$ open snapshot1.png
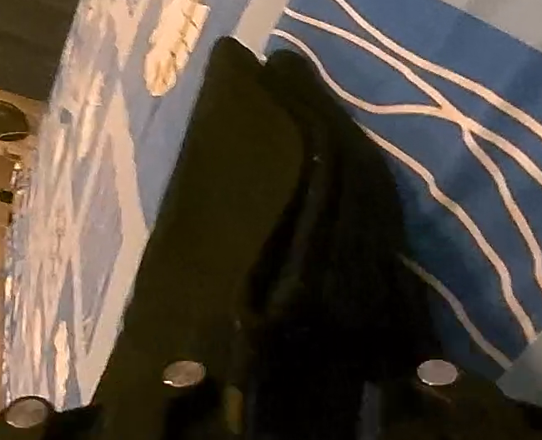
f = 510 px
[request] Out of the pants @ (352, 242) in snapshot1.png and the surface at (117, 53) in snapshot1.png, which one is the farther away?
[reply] The surface at (117, 53) in snapshot1.png is the more distant one.
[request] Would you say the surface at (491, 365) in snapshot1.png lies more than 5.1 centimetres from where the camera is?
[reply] Yes.
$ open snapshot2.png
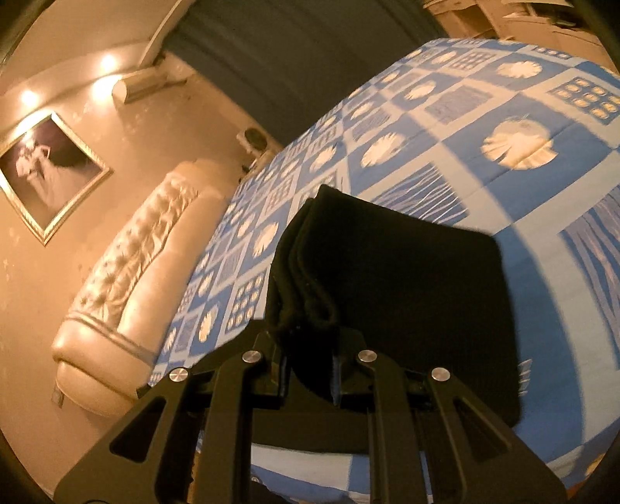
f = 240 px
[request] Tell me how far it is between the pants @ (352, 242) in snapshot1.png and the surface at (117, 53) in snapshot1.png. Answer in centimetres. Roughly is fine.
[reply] Approximately 46 centimetres.
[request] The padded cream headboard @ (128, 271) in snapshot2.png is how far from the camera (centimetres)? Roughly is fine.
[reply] Roughly 106 centimetres from the viewpoint.
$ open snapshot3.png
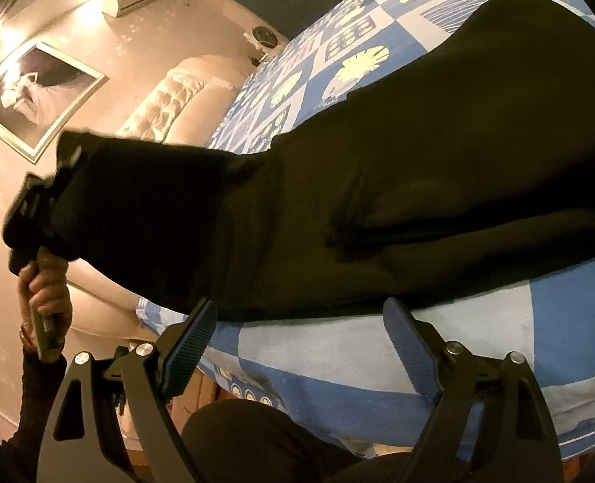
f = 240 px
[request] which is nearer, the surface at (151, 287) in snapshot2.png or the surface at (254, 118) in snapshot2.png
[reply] The surface at (151, 287) in snapshot2.png.
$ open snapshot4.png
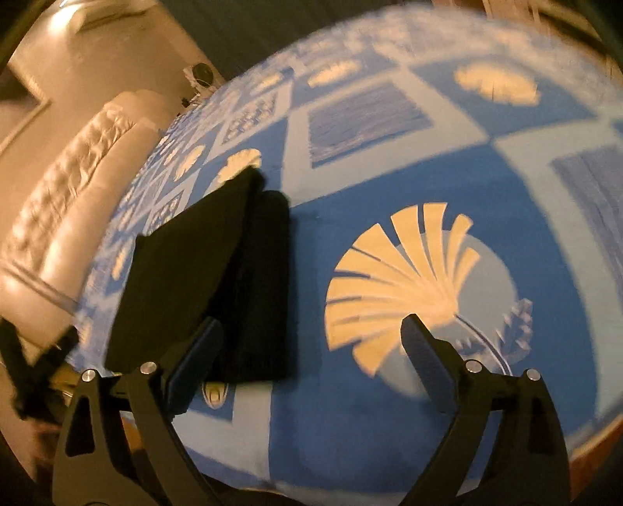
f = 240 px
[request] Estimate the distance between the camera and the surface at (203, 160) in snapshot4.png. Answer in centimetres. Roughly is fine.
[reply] Estimated at 49 centimetres.
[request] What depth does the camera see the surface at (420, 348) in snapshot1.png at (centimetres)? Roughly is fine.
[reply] Roughly 11 centimetres.
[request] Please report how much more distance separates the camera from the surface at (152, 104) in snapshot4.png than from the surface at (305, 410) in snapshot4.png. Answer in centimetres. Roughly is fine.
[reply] The surface at (152, 104) in snapshot4.png is 111 centimetres farther back.
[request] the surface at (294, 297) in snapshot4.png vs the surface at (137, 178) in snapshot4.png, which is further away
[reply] The surface at (137, 178) in snapshot4.png.
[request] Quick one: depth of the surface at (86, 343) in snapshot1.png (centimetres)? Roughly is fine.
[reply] It's roughly 42 centimetres from the lens.
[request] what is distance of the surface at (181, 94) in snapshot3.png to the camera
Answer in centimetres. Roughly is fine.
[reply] 125 centimetres.
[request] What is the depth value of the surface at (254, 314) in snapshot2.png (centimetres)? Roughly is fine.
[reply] The camera is 51 centimetres from the surface at (254, 314) in snapshot2.png.
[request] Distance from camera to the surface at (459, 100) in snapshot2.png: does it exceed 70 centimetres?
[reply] No.
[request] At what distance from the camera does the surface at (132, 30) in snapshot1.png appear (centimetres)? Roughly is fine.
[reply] Approximately 46 centimetres.
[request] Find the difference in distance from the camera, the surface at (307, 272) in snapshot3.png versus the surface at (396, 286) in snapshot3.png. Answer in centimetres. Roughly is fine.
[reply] Approximately 5 centimetres.
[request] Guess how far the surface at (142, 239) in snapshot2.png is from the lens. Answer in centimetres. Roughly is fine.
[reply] Looks like 122 centimetres.
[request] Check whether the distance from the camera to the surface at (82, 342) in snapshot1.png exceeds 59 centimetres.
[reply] No.
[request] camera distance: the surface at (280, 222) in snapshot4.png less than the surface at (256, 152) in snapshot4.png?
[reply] Yes.
